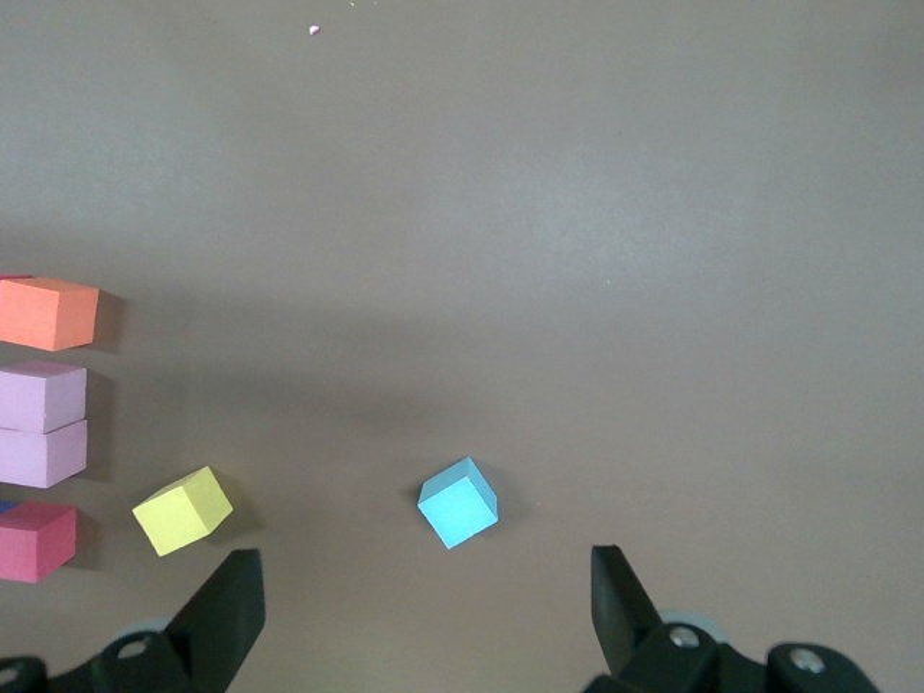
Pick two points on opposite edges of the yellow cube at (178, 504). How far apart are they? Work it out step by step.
Actual size ≈ 6.6 cm
Edge pixels: (168, 485), (198, 539)
Size in pixels = √((198 - 168)² + (539 - 485)²) = 62 px
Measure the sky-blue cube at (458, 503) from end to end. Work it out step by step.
Actual size ≈ 7.3 cm
Edge pixels: (440, 474), (477, 533)
Size in pixels = √((477 - 440)² + (533 - 474)²) = 70 px
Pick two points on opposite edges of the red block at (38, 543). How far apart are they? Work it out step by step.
Actual size ≈ 8.7 cm
Edge pixels: (38, 503), (38, 581)
Size in pixels = 581 - 503 = 78 px
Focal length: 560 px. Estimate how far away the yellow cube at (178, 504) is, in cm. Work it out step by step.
Depth = focal length · actual size / size in pixels = 560 · 6.6 / 62 = 59.6 cm
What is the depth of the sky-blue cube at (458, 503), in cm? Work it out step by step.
Depth = focal length · actual size / size in pixels = 560 · 7.3 / 70 = 58.4 cm
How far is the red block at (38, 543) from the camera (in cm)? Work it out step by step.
Depth = focal length · actual size / size in pixels = 560 · 8.7 / 78 = 62.5 cm
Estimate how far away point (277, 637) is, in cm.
66.9
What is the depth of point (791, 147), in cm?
55.9
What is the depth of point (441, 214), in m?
0.582
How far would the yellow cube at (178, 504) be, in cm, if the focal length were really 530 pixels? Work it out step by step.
Depth = focal length · actual size / size in pixels = 530 · 6.6 / 62 = 56.4 cm
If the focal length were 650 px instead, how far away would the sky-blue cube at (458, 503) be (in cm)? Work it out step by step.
Depth = focal length · actual size / size in pixels = 650 · 7.3 / 70 = 67.8 cm
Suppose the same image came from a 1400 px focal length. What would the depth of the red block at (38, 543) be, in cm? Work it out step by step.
Depth = focal length · actual size / size in pixels = 1400 · 8.7 / 78 = 156.2 cm
